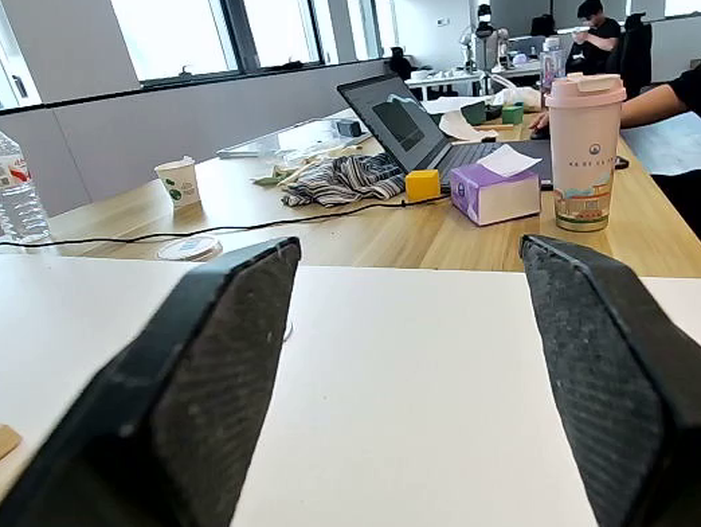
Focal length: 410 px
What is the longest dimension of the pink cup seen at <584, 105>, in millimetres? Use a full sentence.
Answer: A ruler laid along the pink cup seen at <584, 105> would read about 186 mm.
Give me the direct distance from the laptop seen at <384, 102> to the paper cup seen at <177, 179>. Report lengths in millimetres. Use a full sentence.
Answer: In the real scene, the laptop seen at <384, 102> and the paper cup seen at <177, 179> are separated by 477 mm, point to point.
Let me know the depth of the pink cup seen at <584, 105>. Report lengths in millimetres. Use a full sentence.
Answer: The camera's distance to the pink cup seen at <584, 105> comes out to 472 mm.
